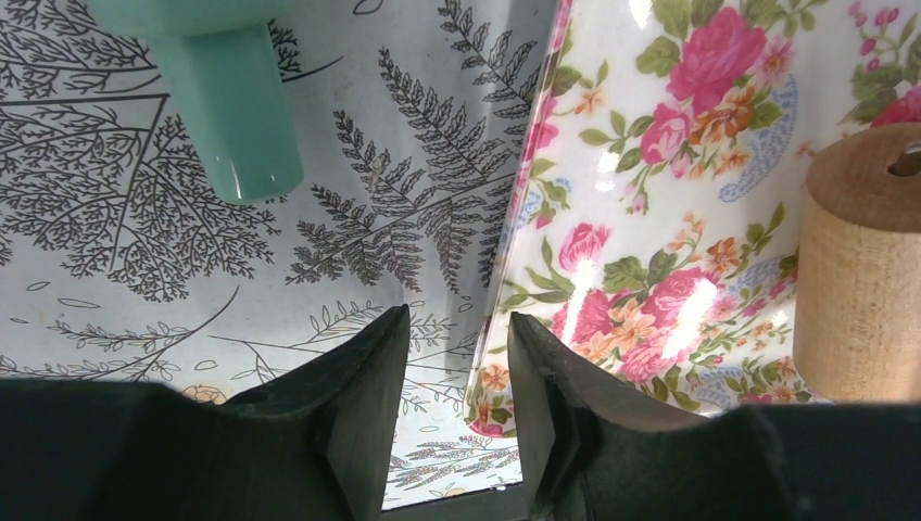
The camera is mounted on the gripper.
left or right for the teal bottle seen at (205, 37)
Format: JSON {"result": "left"}
